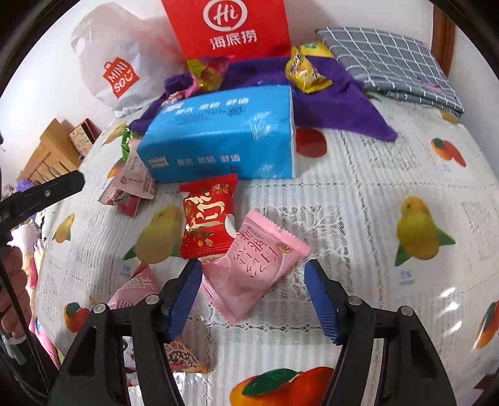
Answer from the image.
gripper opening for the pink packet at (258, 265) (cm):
4
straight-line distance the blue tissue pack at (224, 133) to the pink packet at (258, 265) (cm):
10
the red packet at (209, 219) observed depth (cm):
15
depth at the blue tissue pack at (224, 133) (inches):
6
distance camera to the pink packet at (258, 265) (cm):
12
